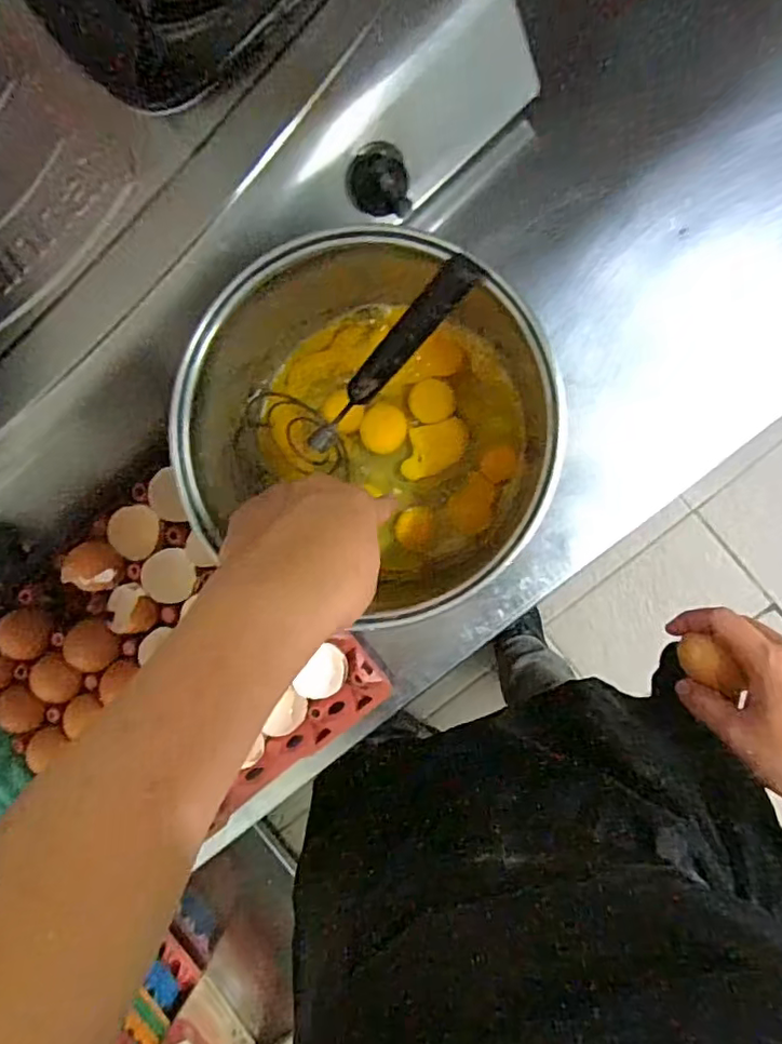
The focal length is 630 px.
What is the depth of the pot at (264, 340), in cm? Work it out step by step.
Edges: (367, 225), (367, 628)
True span ≈ 28.9 cm
Span in the image = 628 − 225 = 403 px
Depth = focal length × true span ÷ span in the image = 630 × 28.9 ÷ 403 = 45.2 cm
